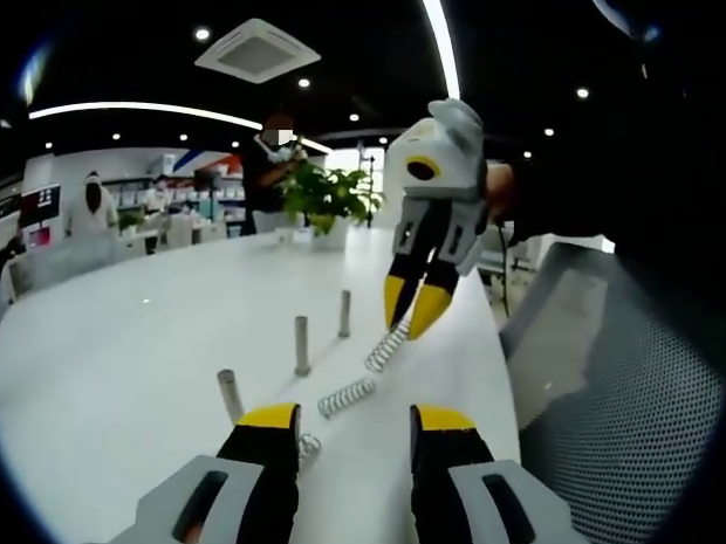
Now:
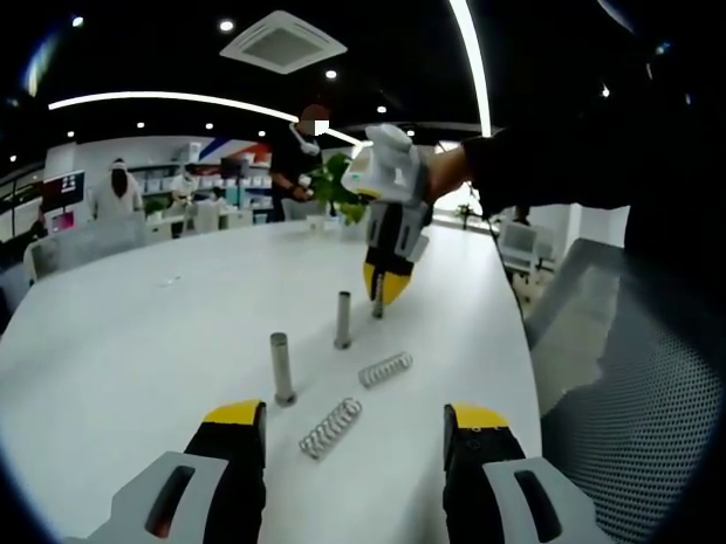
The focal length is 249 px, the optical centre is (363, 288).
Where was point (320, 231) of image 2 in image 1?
[288, 243]
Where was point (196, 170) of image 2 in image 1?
[170, 182]
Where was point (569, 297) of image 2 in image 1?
[547, 302]
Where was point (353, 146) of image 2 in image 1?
[324, 155]
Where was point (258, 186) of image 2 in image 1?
[231, 198]
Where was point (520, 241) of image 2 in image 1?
[494, 243]
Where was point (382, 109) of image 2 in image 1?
[354, 117]
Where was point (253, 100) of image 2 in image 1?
[227, 110]
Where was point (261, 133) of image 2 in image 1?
[235, 144]
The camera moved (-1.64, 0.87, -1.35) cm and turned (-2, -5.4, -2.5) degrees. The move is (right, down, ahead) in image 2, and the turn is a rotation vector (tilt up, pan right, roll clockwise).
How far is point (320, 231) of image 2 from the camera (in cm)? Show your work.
Same point in image 1: (288, 243)
Lens distortion: small
Without the rotation = (288, 243) rotated by (2, 5.4, 2.5) degrees = (315, 232)
Parallax in x = 315 − 320 = -5 px, too small to triangulate
Depth ≈ 87.2 cm
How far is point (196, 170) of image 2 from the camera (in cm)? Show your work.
Same point in image 1: (170, 182)
Lens distortion: too large to triangulate
Depth ≈ 322.3 cm
